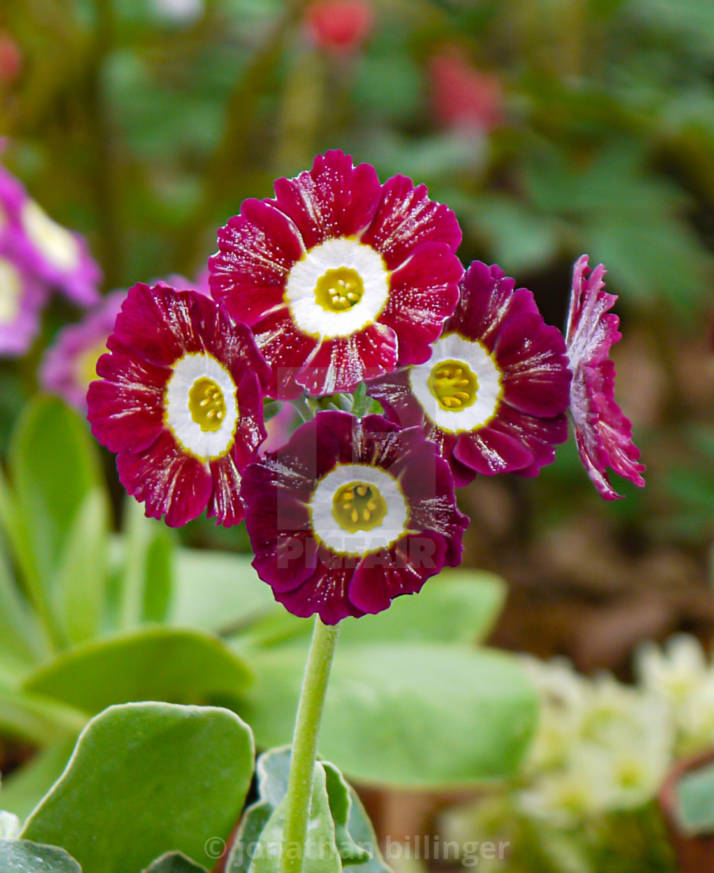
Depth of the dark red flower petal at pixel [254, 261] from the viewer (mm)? 141 mm
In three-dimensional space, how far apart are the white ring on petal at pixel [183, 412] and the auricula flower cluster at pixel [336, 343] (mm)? 19 mm
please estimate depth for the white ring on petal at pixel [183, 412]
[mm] 144 mm
